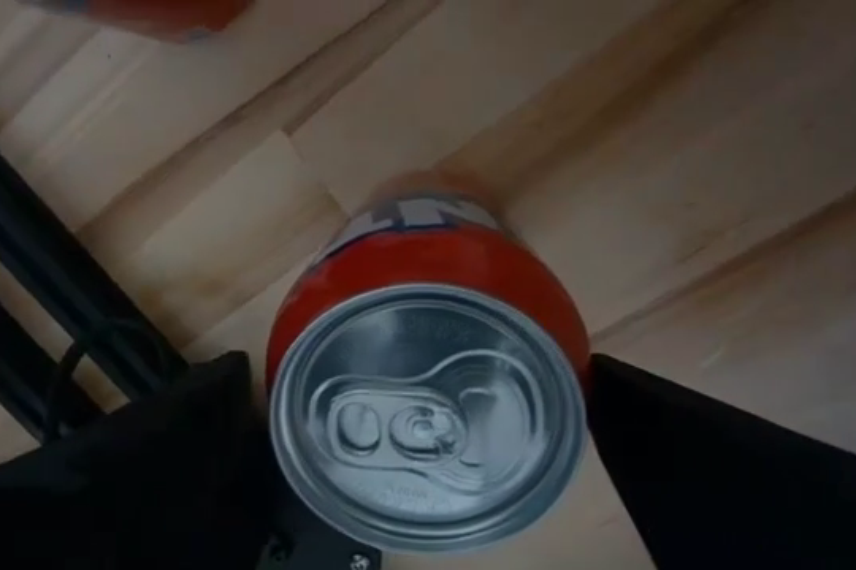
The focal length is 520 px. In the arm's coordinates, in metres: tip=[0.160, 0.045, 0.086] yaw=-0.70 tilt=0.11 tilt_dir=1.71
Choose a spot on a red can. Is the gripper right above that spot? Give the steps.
Red can: pixel (428, 372)
Going straight down, the gripper lands at: (420, 379)
Error right in the picture ~ 0.001 m
Error up in the picture ~ 0.009 m
Picture right, in the arm's axes = (cos(yaw), sin(yaw)) = (cos(-0.70), sin(-0.70)) = (0.765, -0.644)
Picture up, in the arm's axes = (-sin(yaw), cos(yaw)) = (0.644, 0.765)
Move = error right * picture right + error up * picture up = 0.001 * (0.765, -0.644) + 0.009 * (0.644, 0.765) = (0.007, 0.006) m
Goal = tip + move = (0.160, 0.045) + (0.007, 0.006) = (0.167, 0.051) m
Length of the move = sqrt(0.007**2 + 0.006**2) = 0.009 m
Lined up (within 0.02 m)? 0.009 < 0.02, so yes
